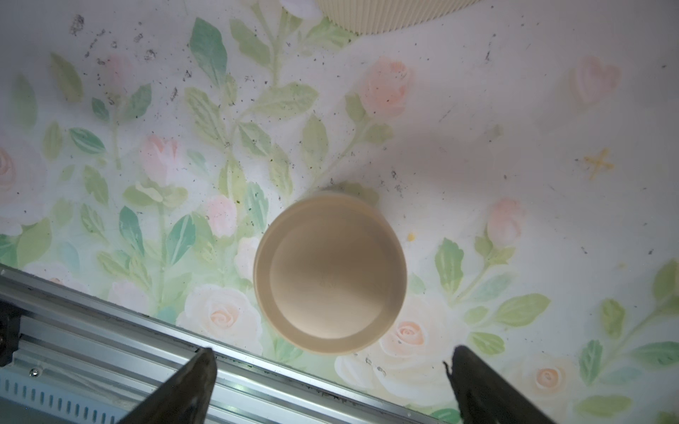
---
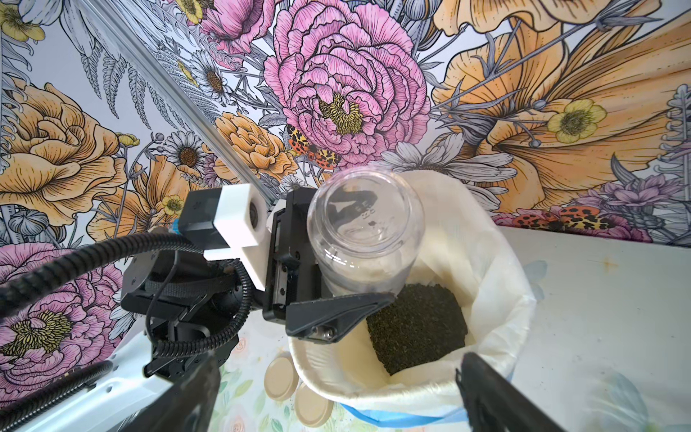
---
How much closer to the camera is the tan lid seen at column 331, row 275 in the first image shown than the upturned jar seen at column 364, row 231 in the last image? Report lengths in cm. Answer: 3.3
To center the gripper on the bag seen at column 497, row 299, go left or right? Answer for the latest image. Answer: right
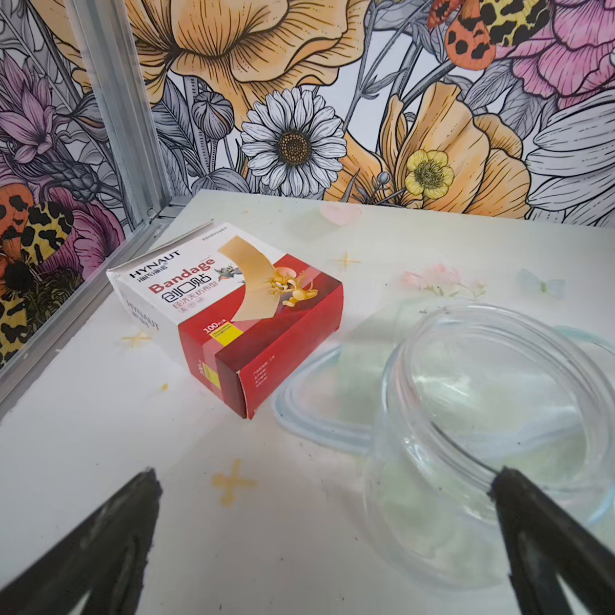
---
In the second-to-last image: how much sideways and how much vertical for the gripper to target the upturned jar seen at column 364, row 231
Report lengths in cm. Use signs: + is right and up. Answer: [+1.6, +1.2]
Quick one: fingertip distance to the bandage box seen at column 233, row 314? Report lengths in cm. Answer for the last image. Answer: 14.6
